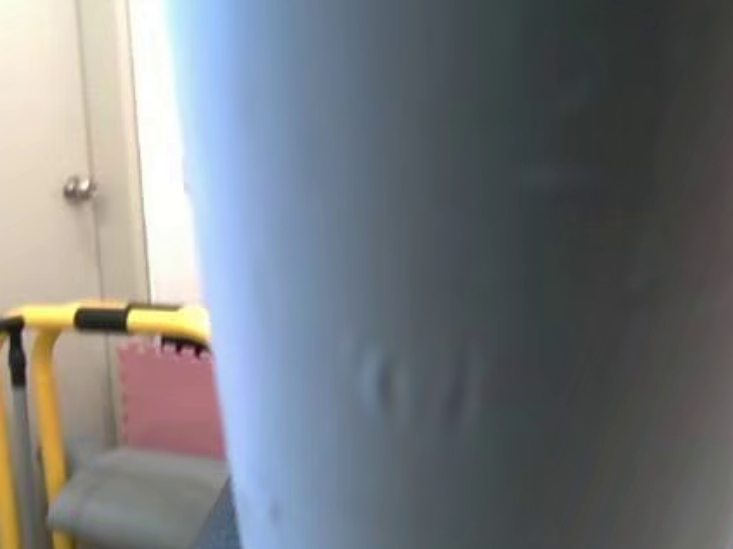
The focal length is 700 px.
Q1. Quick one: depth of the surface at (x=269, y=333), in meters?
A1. Around 0.075 m

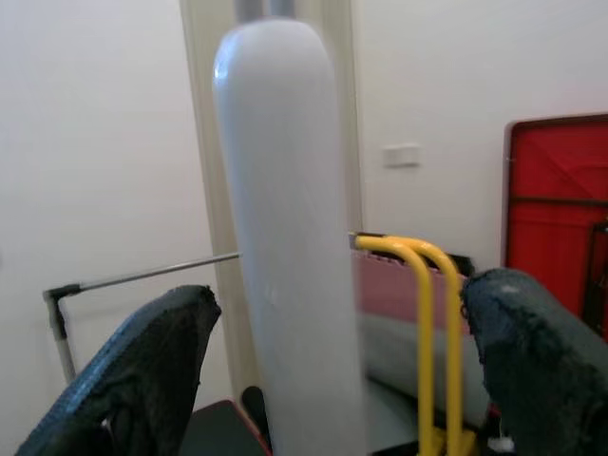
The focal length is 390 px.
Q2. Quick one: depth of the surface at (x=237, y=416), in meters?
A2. Around 0.849 m

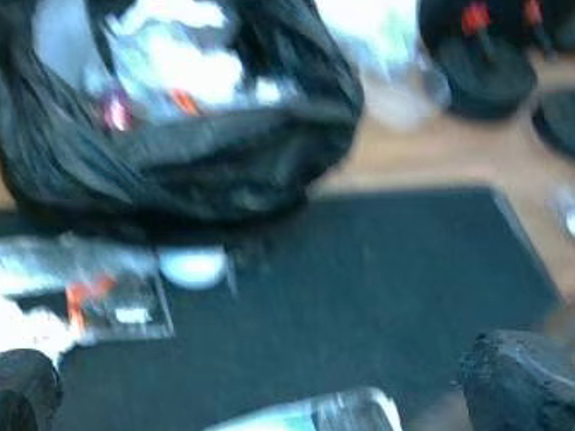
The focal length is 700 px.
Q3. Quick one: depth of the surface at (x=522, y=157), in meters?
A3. Around 1.248 m

